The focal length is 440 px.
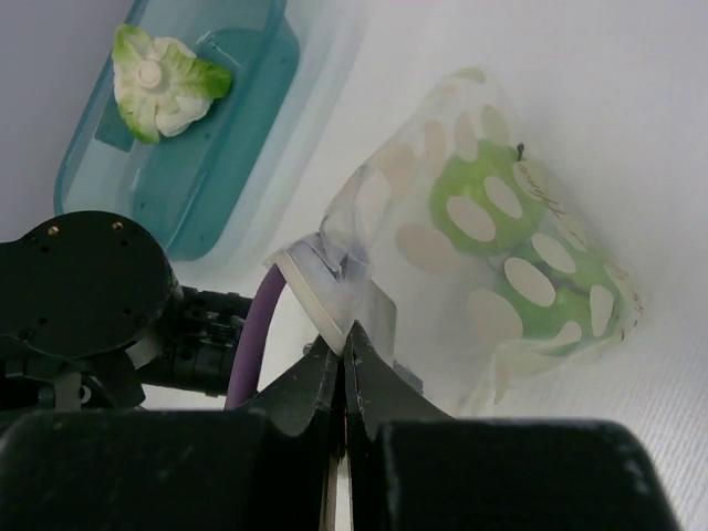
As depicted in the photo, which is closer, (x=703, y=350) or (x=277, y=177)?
(x=703, y=350)

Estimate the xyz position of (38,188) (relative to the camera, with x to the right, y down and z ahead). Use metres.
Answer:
(-0.512, -0.131, 0.694)

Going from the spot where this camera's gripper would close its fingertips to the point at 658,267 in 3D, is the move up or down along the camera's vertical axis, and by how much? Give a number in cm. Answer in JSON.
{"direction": "up", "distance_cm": 2.2}

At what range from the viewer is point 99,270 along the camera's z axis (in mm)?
176

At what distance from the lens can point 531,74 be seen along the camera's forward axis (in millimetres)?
381

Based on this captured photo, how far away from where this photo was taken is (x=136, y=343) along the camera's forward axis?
0.176 m

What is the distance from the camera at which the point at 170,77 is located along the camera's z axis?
498mm

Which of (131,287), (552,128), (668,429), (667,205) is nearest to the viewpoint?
(131,287)

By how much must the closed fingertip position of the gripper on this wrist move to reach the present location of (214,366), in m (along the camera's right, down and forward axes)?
(-0.069, 0.031, 0.077)

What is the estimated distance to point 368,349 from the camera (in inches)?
4.46

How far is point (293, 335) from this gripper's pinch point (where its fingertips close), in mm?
296

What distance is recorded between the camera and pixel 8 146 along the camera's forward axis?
0.646 meters

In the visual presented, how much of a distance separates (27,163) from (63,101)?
0.113 m

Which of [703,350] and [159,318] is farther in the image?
[703,350]

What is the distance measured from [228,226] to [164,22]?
12.95 inches

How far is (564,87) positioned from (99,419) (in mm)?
423

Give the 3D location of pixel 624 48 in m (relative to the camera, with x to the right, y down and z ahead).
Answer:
(0.222, -0.181, 0.351)

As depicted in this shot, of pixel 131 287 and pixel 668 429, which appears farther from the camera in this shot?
pixel 668 429

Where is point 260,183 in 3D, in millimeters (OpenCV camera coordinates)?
(-107, -99, 498)

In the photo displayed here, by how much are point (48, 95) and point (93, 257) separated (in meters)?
0.662

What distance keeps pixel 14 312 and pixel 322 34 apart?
45.0cm

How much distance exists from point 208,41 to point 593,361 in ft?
1.938

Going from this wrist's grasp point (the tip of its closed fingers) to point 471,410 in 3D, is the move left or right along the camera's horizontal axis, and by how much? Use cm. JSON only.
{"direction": "right", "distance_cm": 9.8}

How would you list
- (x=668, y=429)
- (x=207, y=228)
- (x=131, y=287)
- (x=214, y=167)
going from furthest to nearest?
(x=207, y=228)
(x=214, y=167)
(x=668, y=429)
(x=131, y=287)

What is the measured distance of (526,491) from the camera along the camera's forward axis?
0.099 feet

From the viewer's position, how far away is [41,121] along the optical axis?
668mm

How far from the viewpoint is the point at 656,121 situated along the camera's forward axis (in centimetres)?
33.1
